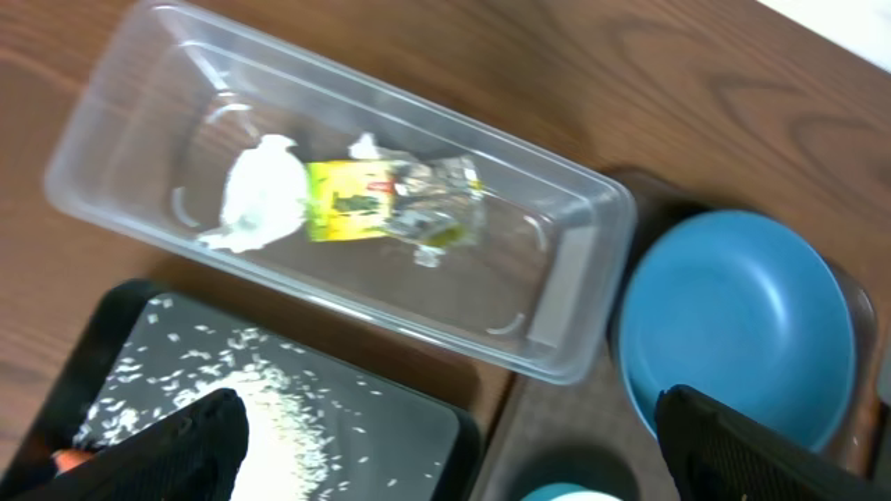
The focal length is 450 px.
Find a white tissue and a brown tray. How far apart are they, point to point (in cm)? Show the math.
White tissue: pixel (267, 185), depth: about 30.9 cm
Brown tray: pixel (574, 437), depth: about 36.6 cm
Difference in the image plane: about 29.9 cm
Depth difference = 36.6 - 30.9 = 5.7 cm
Total distance = sqrt(difference in the image plane^2 + depth difference^2) = sqrt(29.9^2 + 5.7^2) = 30.4 cm
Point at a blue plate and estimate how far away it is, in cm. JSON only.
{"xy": [734, 326], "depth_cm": 39.5}
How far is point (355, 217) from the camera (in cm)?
31.5
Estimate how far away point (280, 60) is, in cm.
27.3
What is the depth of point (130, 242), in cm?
32.8
